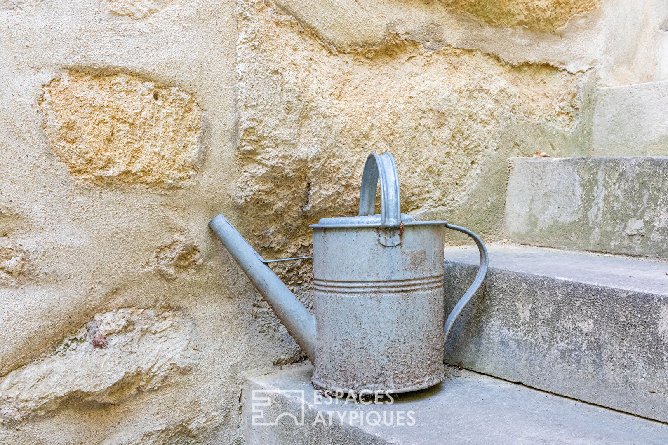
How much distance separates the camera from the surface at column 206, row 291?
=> ~121.4 centimetres
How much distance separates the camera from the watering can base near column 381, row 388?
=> ~109.7 centimetres
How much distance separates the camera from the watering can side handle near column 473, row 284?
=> ~116.0 centimetres
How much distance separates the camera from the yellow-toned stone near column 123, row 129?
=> ~110.7 centimetres
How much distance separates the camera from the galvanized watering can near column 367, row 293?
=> ~109.4 centimetres
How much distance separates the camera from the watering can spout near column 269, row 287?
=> ~117.1 centimetres
